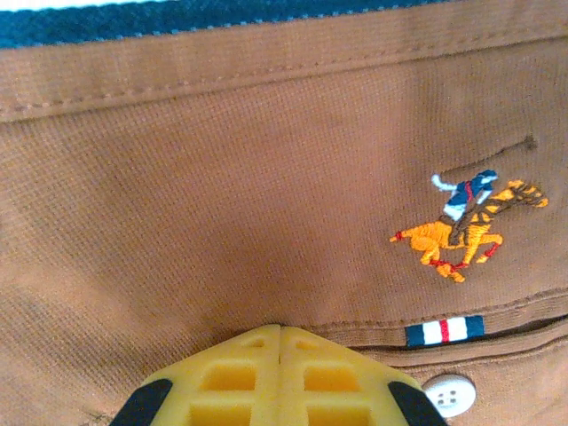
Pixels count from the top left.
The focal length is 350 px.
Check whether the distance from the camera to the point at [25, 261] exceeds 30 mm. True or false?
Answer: True
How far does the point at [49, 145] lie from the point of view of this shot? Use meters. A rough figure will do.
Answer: 0.06 m
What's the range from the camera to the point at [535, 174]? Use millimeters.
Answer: 80 mm
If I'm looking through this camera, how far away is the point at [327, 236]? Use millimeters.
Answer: 82 mm
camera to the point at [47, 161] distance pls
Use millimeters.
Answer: 61 mm
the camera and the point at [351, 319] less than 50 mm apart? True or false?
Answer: False
